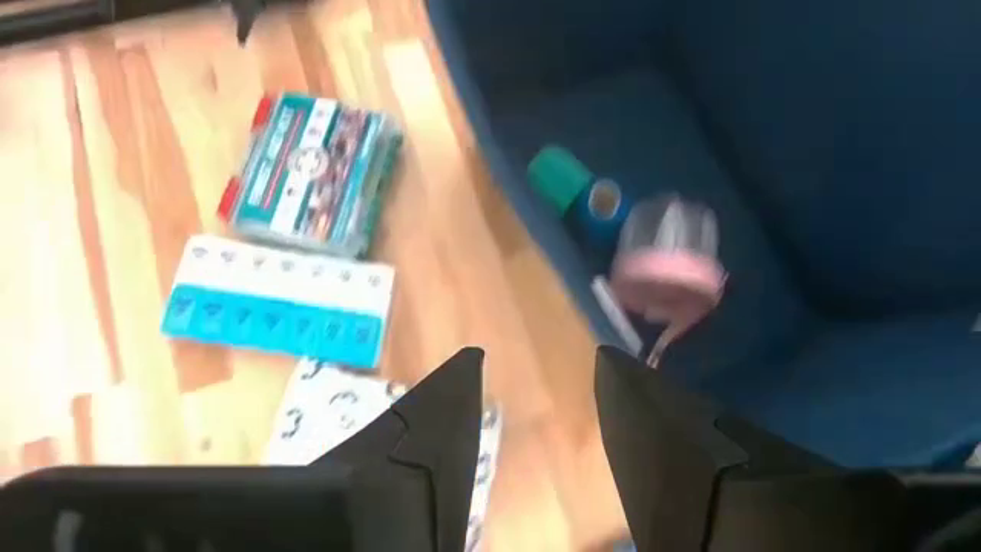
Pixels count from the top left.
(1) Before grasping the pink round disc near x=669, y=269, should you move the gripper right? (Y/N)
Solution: Y
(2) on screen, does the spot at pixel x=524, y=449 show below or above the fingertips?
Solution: below
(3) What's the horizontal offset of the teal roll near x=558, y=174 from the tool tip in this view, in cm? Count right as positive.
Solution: 5.4
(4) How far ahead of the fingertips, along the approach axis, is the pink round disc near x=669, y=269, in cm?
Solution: 30.3
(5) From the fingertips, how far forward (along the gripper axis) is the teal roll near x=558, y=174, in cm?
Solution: 39.8
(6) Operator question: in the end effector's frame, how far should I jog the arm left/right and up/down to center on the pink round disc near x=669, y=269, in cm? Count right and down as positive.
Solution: (13.9, 8.5)
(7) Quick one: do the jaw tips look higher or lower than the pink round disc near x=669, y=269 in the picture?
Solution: lower
